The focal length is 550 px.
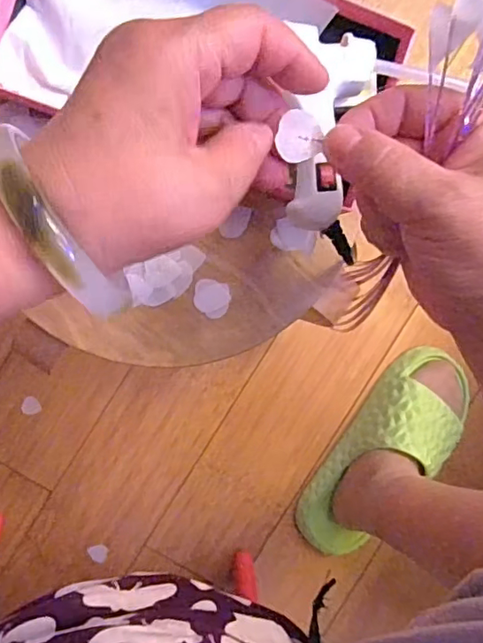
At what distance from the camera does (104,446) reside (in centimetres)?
63.8

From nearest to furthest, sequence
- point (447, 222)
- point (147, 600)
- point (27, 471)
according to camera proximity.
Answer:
point (447, 222), point (147, 600), point (27, 471)

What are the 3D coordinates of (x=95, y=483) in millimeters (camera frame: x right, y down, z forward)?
(-174, 192, 640)

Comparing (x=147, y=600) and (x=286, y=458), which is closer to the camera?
(x=147, y=600)

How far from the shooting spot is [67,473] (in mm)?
635

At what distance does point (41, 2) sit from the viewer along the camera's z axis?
11.71 inches

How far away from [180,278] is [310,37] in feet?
0.500

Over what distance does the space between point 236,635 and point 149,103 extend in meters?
0.264

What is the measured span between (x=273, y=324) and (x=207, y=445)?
34.8 centimetres

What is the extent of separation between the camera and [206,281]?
1.111 feet

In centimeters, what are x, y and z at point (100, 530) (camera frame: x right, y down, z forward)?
(-16.9, 24.7, 64.2)

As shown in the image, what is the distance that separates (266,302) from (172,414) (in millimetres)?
337

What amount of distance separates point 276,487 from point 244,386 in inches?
5.24

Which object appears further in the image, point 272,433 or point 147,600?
point 272,433

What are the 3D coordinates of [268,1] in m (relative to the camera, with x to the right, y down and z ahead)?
(0.015, -0.186, 0.313)

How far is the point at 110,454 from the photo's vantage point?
0.639m

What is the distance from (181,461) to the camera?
0.654m

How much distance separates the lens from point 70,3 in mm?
298

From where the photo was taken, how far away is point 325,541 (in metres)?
0.678

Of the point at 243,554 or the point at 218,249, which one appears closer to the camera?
the point at 218,249

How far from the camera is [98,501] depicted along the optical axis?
25.22 inches

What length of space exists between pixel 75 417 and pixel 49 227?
1.667ft

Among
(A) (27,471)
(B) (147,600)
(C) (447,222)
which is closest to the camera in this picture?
(C) (447,222)
